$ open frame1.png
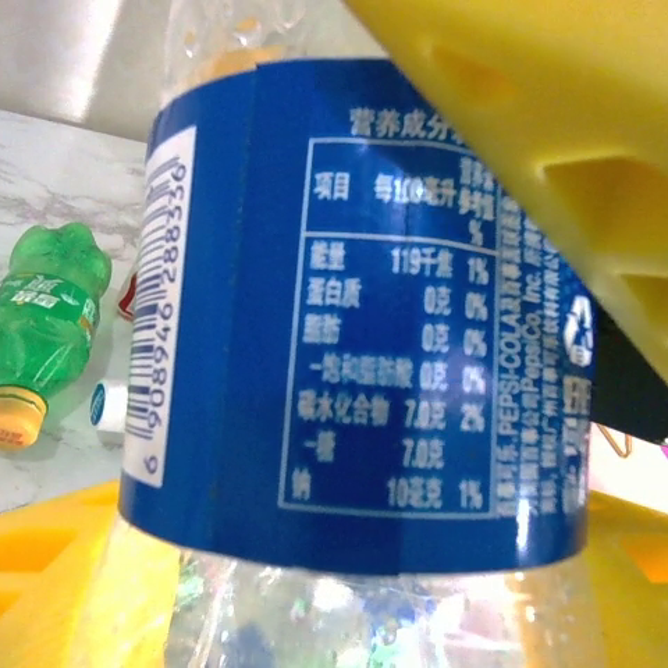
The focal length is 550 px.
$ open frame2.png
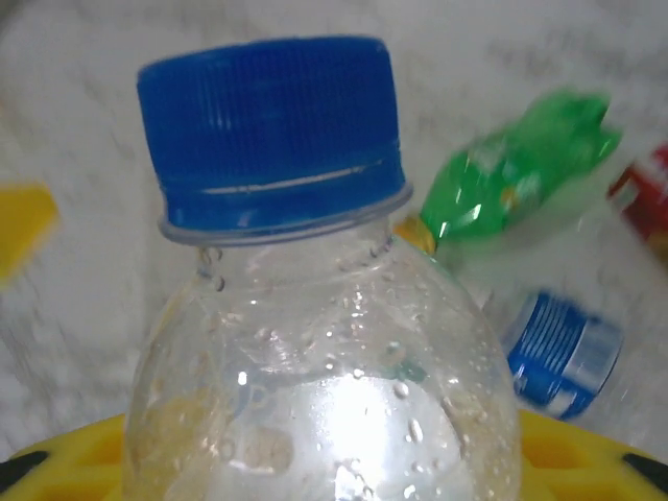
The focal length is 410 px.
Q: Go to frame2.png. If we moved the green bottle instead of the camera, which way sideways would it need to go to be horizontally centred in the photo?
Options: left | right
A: left
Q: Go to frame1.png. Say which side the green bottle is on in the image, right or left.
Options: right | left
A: left
